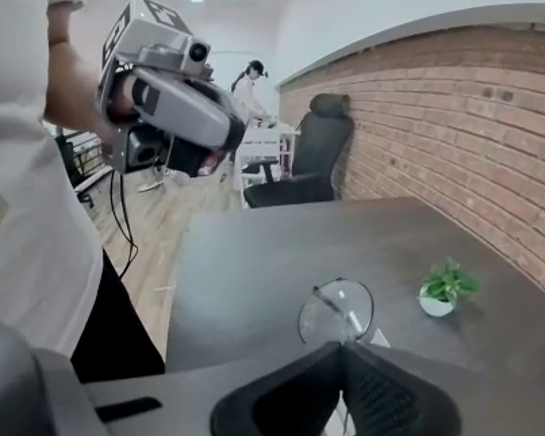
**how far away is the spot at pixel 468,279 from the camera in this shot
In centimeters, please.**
21.1 cm.

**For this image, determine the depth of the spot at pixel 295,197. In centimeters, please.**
141.6 cm.

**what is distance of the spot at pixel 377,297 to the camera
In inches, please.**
11.8 in.

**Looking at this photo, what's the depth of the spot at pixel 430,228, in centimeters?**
48.4 cm.

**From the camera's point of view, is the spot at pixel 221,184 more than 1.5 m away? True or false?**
True.

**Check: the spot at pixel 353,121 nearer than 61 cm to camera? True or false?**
False.

